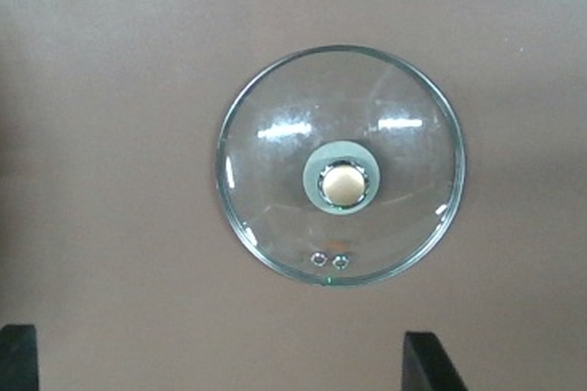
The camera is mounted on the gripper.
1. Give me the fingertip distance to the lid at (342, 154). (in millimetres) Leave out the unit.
414
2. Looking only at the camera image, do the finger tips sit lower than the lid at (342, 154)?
yes
